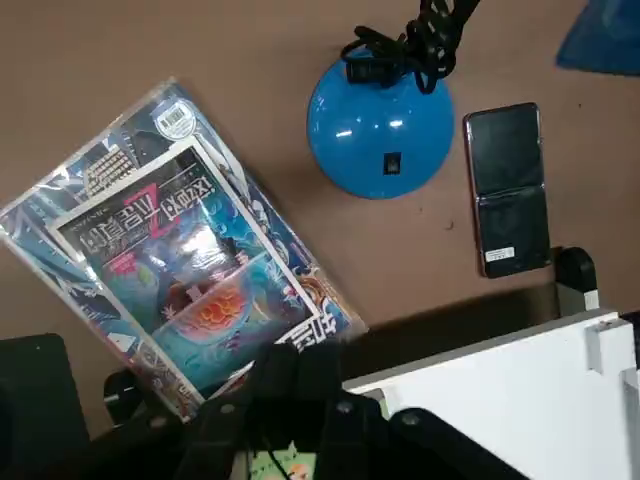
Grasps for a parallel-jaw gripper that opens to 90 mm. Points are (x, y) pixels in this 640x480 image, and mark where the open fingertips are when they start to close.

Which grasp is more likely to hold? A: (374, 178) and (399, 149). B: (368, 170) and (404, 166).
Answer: B

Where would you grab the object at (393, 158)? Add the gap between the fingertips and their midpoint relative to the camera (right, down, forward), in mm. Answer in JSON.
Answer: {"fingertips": [[368, 164], [405, 163]], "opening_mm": 35, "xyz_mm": [60, -75, 362]}

